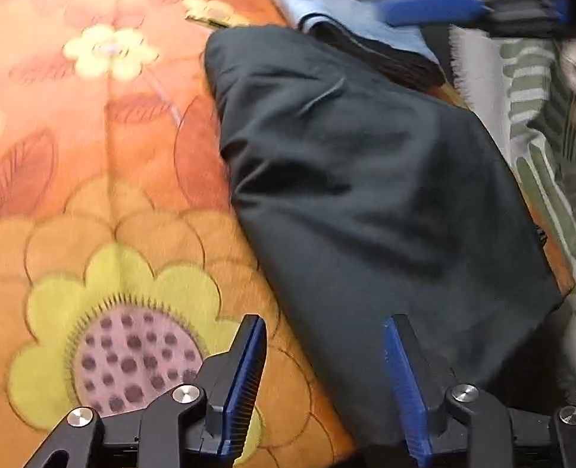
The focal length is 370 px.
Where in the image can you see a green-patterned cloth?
(559,168)

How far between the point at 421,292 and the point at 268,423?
9.5 centimetres

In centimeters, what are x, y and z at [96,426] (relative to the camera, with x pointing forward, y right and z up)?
(6.6, -4.5, -4.3)

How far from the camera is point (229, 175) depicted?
0.189 metres

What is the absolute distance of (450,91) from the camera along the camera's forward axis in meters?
0.543

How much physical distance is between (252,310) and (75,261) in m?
0.077

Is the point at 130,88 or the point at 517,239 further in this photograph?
the point at 517,239

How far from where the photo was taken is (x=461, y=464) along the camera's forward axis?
5.9 centimetres

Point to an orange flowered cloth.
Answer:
[36,132]

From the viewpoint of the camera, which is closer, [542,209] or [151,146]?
[151,146]

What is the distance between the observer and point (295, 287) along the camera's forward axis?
152 mm

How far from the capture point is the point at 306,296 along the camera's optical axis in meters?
0.151

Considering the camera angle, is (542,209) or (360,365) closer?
(360,365)

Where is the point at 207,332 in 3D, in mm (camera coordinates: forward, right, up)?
(140, -33, -39)

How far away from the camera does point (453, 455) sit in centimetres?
5.9

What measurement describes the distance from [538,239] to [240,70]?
238 mm

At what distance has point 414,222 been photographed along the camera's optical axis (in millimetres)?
180

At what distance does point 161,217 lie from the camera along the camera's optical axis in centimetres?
15.7

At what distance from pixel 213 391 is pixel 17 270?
0.309 feet
